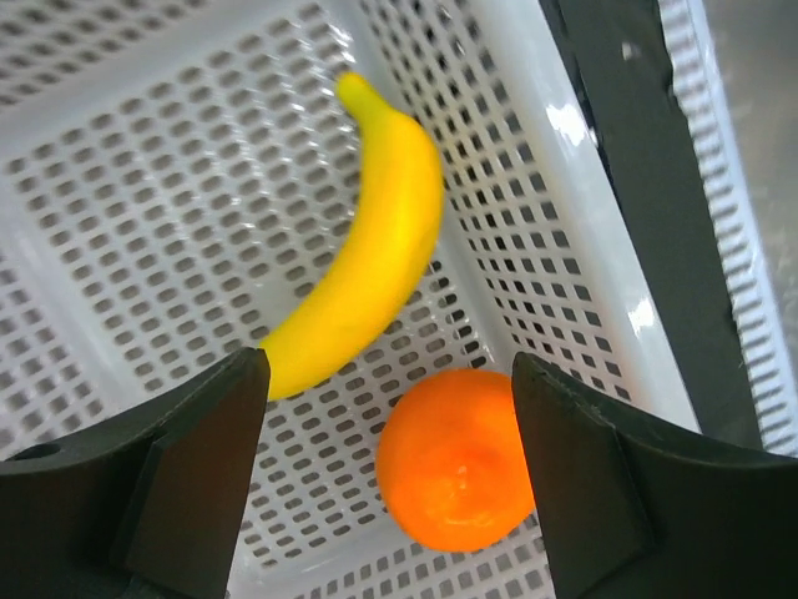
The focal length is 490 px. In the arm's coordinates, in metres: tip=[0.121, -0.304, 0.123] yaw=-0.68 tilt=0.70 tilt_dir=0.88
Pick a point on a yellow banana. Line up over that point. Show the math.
Yellow banana: pixel (378, 267)
Going straight down, the gripper lands at: (388, 324)
Gap right in the picture ≈ -0.005 m
Gap up in the picture ≈ 0.025 m
Picture right, in the arm's axes = (cos(yaw), sin(yaw)) = (cos(-0.68), sin(-0.68)) = (0.778, -0.629)
Picture up, in the arm's axes = (-sin(yaw), cos(yaw)) = (0.629, 0.778)
Move = gap right × picture right + gap up × picture up = -0.005 × (0.778, -0.629) + 0.025 × (0.629, 0.778) = (0.012, 0.023) m
New position = tip + move = (0.121, -0.304) + (0.012, 0.023) = (0.133, -0.281) m
Distance to move = √(0.012² + 0.023²) = 0.026 m
Lined up already (within 0.02 m)? 0.026 ≥ 0.02, so no
